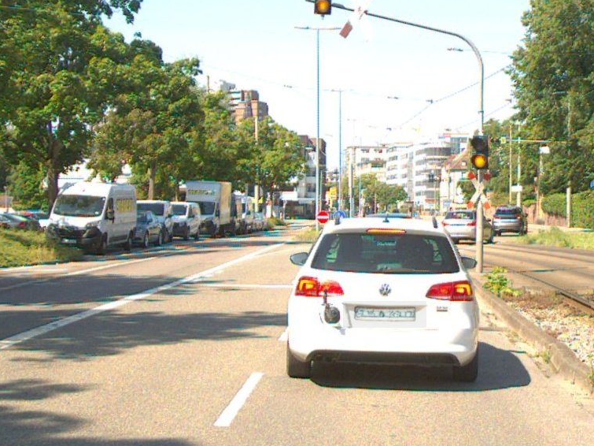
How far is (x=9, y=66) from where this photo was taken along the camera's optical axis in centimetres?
3956

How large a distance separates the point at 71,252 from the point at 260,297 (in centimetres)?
2150

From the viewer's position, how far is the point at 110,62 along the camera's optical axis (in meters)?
47.8

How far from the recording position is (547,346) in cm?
1441

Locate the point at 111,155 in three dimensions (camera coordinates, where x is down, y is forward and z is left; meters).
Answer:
(-3.10, 61.92, 8.86)

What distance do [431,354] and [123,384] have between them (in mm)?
2687

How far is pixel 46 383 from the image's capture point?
1113 centimetres

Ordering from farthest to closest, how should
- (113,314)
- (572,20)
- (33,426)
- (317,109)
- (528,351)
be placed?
(572,20), (317,109), (113,314), (528,351), (33,426)

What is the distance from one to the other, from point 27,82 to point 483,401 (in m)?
39.5

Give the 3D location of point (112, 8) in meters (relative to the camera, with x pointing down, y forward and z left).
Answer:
(-8.26, 51.97, 7.43)

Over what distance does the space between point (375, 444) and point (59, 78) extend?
39.7 metres

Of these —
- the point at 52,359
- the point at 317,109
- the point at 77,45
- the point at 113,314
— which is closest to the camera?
the point at 52,359

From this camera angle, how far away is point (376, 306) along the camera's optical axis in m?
10.7

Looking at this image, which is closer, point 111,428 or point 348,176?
point 111,428

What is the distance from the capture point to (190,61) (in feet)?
237

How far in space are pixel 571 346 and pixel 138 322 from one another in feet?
20.1

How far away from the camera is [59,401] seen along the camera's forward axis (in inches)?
397

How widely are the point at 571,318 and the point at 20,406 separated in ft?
34.7

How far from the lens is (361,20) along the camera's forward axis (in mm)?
28807

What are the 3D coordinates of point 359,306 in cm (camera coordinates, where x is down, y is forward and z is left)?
(67, 1074, -53)

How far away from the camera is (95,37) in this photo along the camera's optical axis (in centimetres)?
4916

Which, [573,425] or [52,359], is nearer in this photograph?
[573,425]

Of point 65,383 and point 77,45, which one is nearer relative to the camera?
point 65,383
